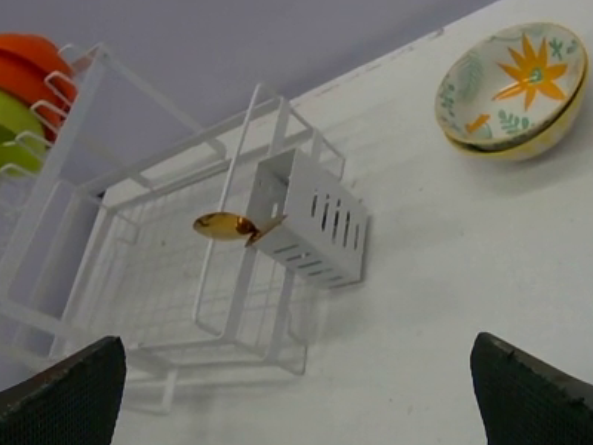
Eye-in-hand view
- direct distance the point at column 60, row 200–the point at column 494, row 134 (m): 0.797
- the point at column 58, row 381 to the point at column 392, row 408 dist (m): 0.391
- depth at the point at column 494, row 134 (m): 0.506
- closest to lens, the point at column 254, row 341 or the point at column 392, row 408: point at column 392, row 408
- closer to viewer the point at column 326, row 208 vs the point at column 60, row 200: point at column 326, row 208
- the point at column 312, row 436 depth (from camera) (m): 0.498
